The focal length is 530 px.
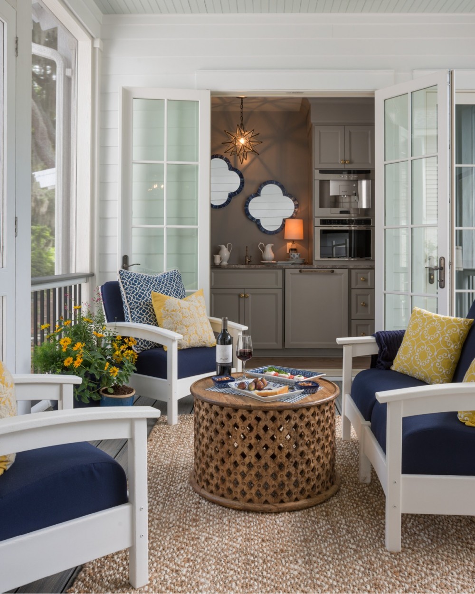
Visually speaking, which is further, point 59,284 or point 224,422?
point 59,284

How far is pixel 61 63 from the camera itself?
398 centimetres

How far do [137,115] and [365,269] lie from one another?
292 cm

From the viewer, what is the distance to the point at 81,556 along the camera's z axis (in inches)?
58.1

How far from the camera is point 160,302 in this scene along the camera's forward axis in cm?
355

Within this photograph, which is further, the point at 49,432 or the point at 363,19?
the point at 363,19

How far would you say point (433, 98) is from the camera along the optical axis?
380cm

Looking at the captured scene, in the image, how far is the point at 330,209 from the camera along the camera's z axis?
611cm

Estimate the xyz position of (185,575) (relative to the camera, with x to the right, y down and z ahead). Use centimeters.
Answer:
(-16, 88, 166)

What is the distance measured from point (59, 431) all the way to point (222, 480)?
2.95 feet

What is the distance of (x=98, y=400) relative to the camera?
3205 millimetres

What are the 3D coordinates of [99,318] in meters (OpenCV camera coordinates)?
(-0.90, 0.14, 3.44)

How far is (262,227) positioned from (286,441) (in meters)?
4.68

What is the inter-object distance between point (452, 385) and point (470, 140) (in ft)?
9.53

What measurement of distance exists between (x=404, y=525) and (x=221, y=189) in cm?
511

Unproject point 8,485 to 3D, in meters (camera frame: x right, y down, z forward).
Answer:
(-0.60, 0.49, 1.37)

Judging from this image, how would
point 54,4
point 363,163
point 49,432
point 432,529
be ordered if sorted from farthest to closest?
1. point 363,163
2. point 54,4
3. point 432,529
4. point 49,432

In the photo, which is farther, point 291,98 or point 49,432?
point 291,98

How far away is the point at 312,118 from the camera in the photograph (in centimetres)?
592

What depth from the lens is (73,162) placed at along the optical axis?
4191 millimetres

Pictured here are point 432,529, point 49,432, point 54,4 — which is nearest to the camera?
point 49,432

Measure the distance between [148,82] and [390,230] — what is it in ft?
7.54

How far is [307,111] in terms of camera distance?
6.16m
